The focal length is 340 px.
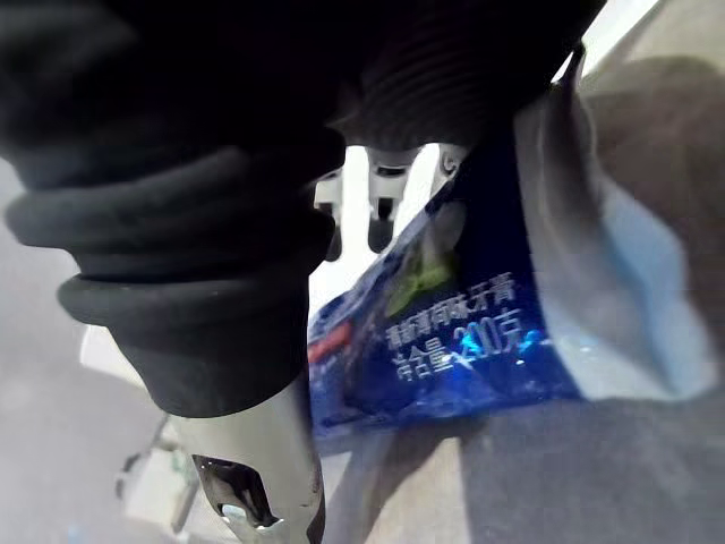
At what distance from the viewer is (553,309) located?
6.8 cm

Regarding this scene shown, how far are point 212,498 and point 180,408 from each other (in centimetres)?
3.2

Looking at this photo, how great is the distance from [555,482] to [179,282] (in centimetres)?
9.6

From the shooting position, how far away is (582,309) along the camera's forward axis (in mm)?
55

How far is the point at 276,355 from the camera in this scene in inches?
2.73

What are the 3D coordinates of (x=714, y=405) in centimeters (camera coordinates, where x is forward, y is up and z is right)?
(6.4, -2.3, 6.9)

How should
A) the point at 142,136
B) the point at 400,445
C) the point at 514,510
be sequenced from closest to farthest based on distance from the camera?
the point at 142,136 < the point at 514,510 < the point at 400,445

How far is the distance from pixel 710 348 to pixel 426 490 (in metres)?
0.087

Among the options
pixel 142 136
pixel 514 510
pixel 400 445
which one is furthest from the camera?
pixel 400 445

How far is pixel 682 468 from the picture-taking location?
0.065 metres

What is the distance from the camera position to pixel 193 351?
63mm

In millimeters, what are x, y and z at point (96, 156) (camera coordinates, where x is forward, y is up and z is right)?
(44, 17, -33)

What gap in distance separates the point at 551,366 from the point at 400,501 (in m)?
0.082

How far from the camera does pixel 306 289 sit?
0.070m

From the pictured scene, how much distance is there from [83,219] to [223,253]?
0.74 inches

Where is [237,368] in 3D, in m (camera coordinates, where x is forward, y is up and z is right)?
(0.066, -0.016, -0.022)

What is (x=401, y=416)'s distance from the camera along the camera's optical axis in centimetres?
10.2

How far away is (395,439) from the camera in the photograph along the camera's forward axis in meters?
0.127

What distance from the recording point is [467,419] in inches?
4.24

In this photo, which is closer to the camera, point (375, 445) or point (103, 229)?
point (103, 229)

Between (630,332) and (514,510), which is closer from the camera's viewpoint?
(630,332)

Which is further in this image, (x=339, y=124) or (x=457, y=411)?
(x=457, y=411)

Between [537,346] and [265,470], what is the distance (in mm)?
67
